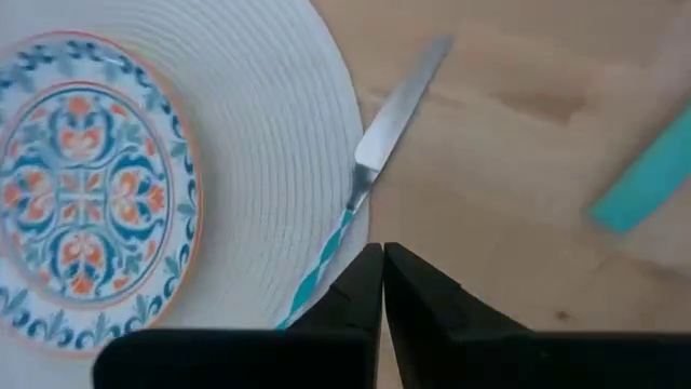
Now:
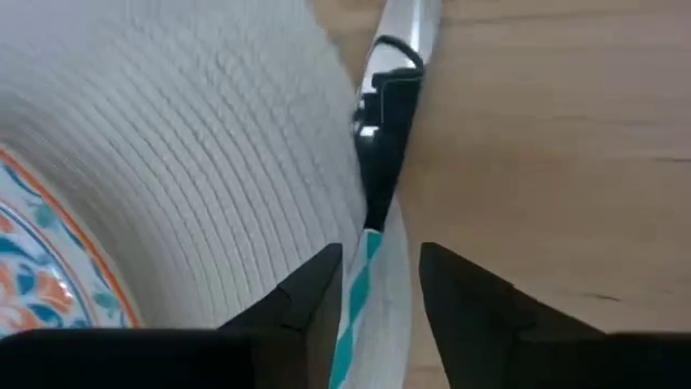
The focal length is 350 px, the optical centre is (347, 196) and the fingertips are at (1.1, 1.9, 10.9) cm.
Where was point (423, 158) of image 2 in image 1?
[391, 178]
